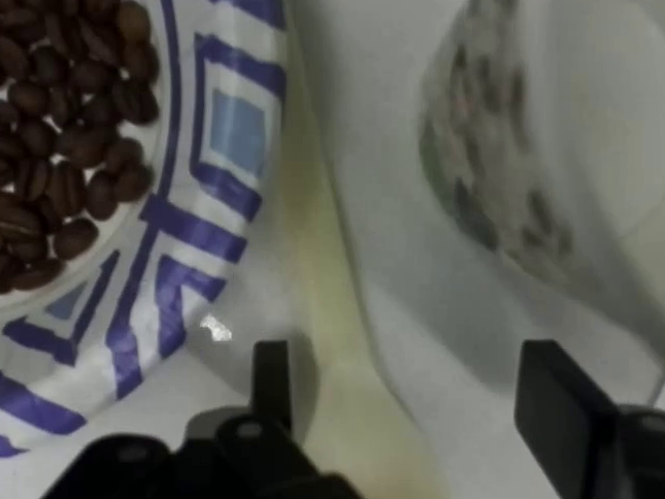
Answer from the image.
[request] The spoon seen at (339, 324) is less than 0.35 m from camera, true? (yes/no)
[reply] Yes
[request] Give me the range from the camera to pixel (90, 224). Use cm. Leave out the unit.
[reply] 16.8
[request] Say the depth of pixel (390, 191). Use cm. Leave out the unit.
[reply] 17.5
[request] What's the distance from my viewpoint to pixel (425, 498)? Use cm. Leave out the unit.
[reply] 17.9
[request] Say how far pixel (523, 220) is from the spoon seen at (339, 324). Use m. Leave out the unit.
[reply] 0.089
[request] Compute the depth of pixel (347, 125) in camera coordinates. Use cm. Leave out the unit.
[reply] 17.3
